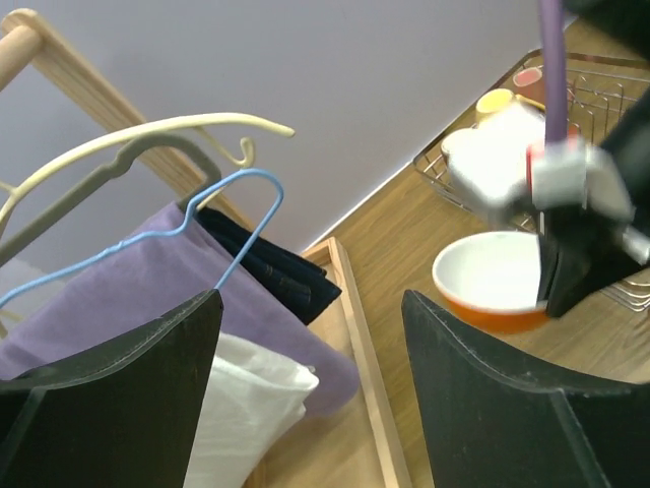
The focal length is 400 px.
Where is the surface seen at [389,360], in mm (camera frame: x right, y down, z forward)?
(97, 174, 621)

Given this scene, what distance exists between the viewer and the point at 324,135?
75.4cm

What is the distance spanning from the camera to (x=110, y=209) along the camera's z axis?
657 mm

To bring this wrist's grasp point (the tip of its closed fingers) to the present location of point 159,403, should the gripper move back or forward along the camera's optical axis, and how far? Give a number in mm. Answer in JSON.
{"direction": "back", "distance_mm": 52}

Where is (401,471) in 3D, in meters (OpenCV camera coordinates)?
(0.094, 0.281, 0.500)

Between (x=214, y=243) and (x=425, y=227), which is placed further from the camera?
(x=425, y=227)

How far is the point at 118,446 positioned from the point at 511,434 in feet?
0.239

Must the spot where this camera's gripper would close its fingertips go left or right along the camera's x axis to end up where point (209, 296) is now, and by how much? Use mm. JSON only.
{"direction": "left", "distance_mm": 35}

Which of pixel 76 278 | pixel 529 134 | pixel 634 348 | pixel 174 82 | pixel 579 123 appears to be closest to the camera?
pixel 529 134

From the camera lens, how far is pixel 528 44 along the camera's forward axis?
841 millimetres

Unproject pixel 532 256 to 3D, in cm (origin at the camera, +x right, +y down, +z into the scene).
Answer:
(18.4, 0.7, 35.4)

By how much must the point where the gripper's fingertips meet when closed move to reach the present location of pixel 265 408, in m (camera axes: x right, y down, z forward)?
(-0.046, 0.116, 0.186)

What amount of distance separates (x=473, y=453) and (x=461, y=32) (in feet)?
2.805

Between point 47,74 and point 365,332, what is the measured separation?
547mm

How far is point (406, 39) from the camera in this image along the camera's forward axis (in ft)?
2.371

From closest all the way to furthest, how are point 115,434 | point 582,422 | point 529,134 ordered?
point 582,422 → point 115,434 → point 529,134

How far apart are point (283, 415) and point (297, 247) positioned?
0.539 metres

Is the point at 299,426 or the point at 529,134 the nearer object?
the point at 529,134

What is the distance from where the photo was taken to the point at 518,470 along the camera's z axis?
6.5 cm

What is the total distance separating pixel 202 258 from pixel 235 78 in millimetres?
409

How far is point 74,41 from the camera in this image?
0.529 metres

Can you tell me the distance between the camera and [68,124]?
22.20 inches

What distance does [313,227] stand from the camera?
2.801 ft

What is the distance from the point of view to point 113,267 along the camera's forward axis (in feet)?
1.059

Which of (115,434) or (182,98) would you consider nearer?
(115,434)

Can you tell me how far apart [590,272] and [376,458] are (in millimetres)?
419

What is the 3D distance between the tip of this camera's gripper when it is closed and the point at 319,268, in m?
0.381
